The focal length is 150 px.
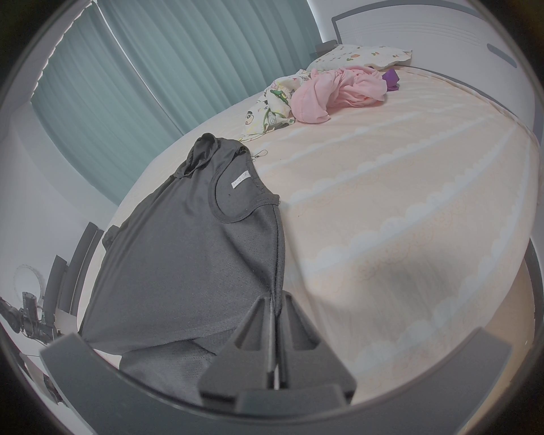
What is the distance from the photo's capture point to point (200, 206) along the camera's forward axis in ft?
0.668

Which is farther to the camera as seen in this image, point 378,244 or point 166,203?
point 166,203

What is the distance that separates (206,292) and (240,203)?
10.4 cm

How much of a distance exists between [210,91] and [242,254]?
1.635 m

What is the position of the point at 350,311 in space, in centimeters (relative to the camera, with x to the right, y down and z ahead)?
(5.2, 6.2, 8.0)

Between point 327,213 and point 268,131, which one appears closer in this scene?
point 327,213

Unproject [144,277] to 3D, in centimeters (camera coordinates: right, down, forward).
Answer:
(-18.5, 8.8, 16.3)

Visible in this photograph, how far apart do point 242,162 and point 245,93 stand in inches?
57.40

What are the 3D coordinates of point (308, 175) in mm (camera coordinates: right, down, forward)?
(44, -50, 168)

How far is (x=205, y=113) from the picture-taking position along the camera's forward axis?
3.948ft

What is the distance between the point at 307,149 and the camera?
200 millimetres

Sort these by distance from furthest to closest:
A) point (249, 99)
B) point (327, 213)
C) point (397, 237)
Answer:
point (249, 99)
point (327, 213)
point (397, 237)

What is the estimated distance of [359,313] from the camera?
0.252ft

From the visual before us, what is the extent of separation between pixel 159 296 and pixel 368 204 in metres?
0.245

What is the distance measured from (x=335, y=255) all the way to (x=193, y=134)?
1.001m

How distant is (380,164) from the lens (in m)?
0.137

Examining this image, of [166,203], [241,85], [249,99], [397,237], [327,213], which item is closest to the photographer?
[397,237]

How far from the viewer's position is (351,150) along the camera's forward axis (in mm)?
167

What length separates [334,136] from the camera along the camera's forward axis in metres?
0.198

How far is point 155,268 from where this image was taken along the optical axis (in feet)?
0.544

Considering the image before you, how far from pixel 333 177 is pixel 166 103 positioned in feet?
5.750

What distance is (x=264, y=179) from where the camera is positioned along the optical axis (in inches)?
7.67
